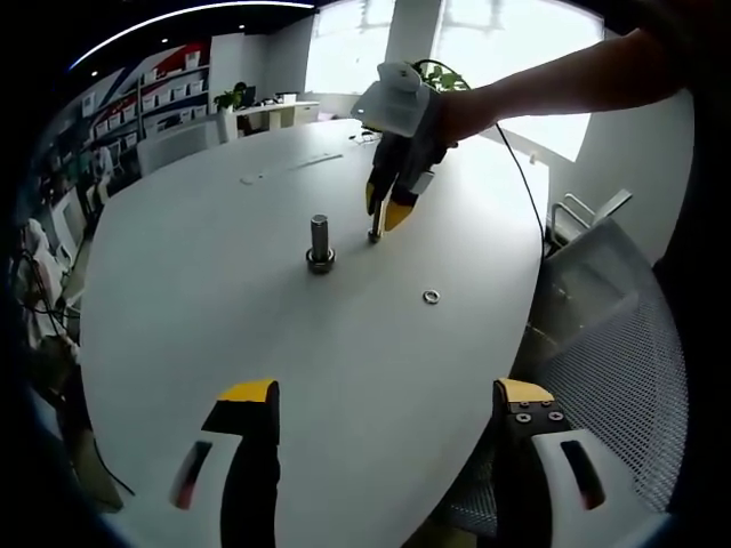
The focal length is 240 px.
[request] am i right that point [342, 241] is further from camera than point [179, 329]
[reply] yes
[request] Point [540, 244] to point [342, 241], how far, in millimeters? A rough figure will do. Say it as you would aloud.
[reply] four hundred two millimetres
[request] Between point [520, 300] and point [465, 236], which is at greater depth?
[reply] point [465, 236]
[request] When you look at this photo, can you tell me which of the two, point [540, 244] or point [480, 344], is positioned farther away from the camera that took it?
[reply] point [540, 244]
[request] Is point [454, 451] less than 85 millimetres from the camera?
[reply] no
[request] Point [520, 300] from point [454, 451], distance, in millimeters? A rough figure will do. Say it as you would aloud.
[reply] two hundred twenty-one millimetres
